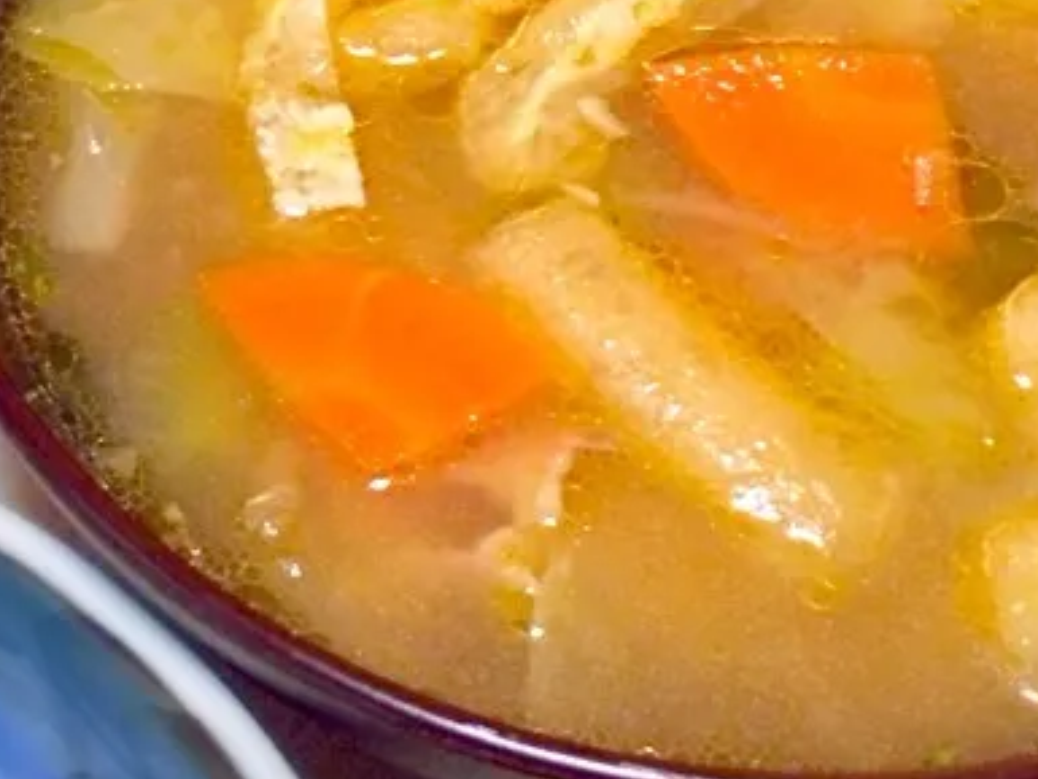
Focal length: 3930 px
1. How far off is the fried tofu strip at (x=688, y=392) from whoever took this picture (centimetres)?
31.7 cm.
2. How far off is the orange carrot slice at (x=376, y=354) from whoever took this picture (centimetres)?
31.9 cm.
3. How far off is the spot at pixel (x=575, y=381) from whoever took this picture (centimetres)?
31.9 cm.
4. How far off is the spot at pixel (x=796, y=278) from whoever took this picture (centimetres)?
32.5 cm.
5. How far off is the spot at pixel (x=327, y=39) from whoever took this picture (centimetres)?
33.7 cm.
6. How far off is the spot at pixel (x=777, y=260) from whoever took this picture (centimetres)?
32.6 cm.
